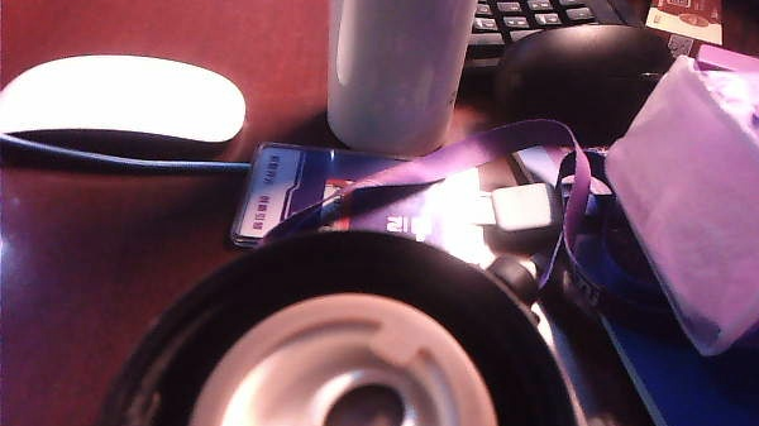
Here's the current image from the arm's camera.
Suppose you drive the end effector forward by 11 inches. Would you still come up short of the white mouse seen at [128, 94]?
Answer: no
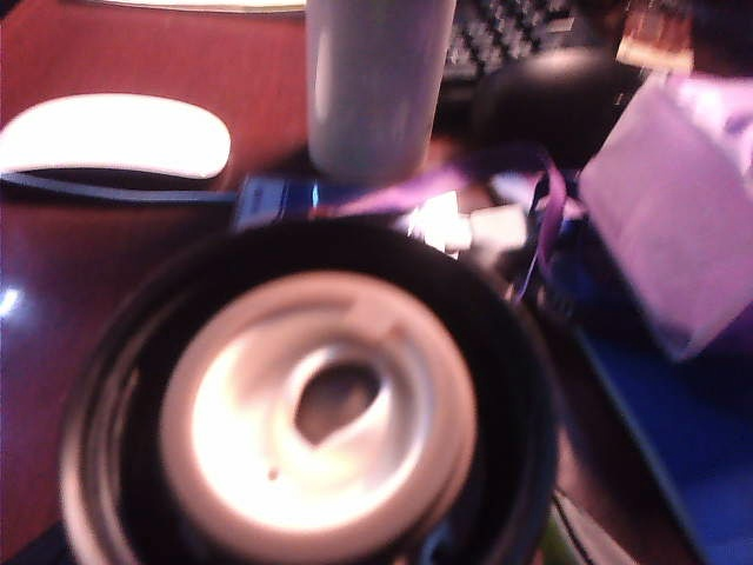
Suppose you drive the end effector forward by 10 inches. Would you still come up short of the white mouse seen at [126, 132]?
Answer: no
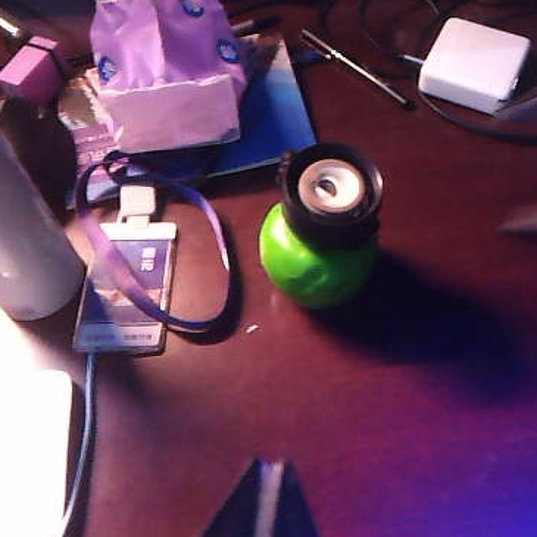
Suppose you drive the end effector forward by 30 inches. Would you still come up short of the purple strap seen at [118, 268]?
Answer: no
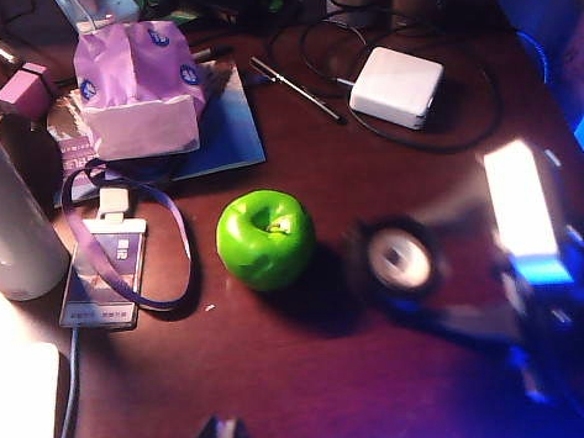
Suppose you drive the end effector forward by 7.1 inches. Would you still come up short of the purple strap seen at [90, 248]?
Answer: yes
